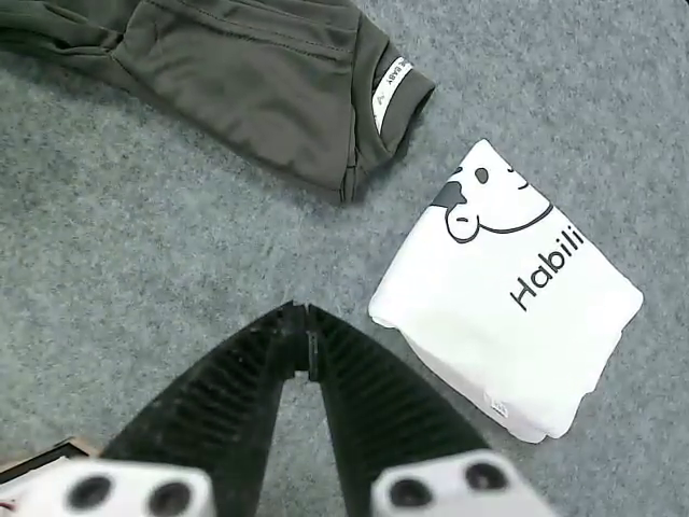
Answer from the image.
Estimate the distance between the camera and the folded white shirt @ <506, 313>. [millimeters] 314
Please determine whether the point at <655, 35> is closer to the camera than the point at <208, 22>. no
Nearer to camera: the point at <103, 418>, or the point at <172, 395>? point at <172, 395>
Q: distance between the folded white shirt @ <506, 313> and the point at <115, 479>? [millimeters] 279
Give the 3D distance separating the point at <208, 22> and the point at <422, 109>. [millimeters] 138
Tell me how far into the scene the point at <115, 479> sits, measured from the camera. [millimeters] 73
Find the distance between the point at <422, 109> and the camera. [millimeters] 315
